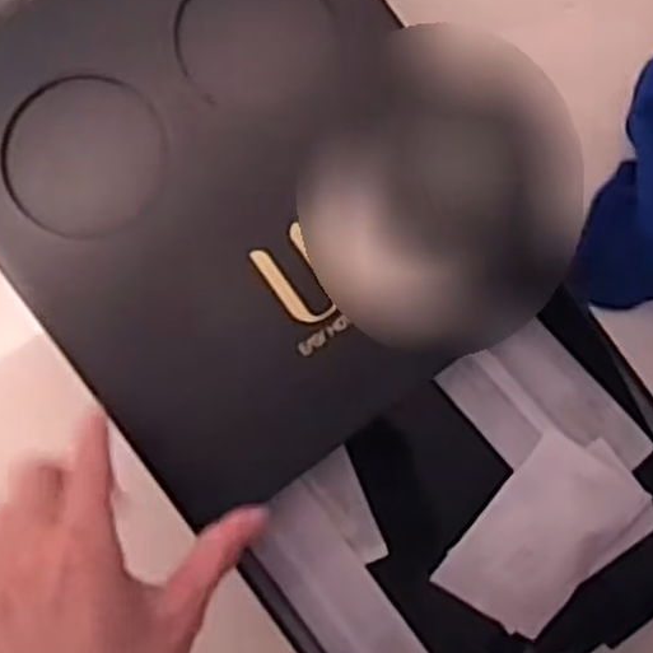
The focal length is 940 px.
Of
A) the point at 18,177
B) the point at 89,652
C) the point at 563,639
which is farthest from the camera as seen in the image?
the point at 563,639

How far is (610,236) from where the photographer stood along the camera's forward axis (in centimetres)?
51.6

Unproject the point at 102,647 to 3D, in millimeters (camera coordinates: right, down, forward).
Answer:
(-79, 114, 339)

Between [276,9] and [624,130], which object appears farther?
[624,130]

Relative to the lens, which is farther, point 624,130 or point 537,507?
point 624,130

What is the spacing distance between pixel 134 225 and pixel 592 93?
0.894ft

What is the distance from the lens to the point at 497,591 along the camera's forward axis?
49.0cm

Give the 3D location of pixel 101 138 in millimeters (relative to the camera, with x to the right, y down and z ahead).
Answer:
(-109, -91, 467)

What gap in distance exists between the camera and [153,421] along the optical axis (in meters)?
0.459

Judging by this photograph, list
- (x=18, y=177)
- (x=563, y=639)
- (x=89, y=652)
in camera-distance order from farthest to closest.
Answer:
(x=563, y=639), (x=18, y=177), (x=89, y=652)

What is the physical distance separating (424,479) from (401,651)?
9.0 cm

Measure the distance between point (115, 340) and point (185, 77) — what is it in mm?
133

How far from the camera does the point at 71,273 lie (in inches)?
18.04

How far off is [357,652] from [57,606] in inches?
7.77

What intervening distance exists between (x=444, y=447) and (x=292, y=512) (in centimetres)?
8.8

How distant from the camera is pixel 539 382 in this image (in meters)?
0.495

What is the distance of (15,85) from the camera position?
18.44 inches

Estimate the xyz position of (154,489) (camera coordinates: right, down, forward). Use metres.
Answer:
(-0.081, 0.077, 0.450)

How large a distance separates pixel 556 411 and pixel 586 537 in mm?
67

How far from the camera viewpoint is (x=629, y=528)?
48.4cm

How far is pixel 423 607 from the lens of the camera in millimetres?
502

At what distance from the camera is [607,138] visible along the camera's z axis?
1.748ft

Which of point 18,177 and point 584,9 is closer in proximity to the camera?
point 18,177
